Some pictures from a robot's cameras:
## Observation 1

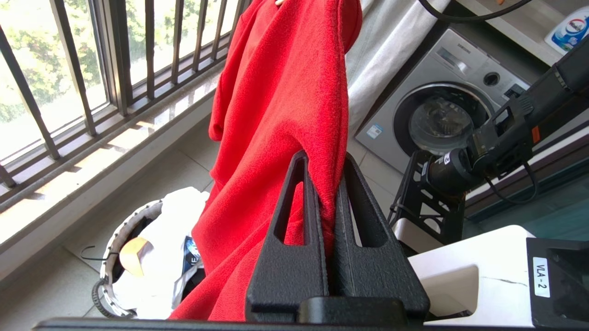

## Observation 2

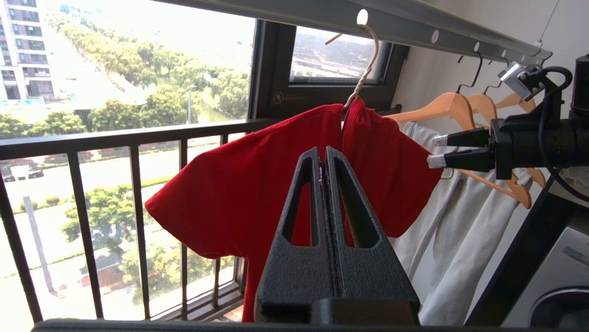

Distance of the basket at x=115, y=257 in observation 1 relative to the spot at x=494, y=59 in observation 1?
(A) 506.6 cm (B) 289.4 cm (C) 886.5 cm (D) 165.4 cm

(D)

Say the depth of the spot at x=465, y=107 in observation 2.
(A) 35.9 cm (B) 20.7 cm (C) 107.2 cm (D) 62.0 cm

(D)

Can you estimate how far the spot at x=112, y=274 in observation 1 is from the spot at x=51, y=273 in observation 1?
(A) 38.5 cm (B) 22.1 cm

(A)

